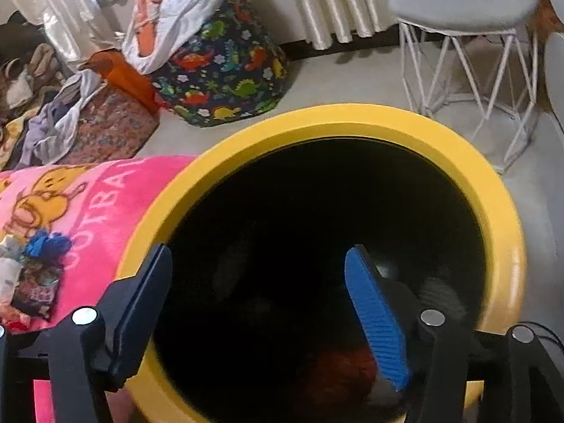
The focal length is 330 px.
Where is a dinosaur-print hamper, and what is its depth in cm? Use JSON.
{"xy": [229, 71], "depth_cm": 115.1}
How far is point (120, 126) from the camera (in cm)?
142.9
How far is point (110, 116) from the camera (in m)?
1.399
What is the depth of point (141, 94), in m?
1.629
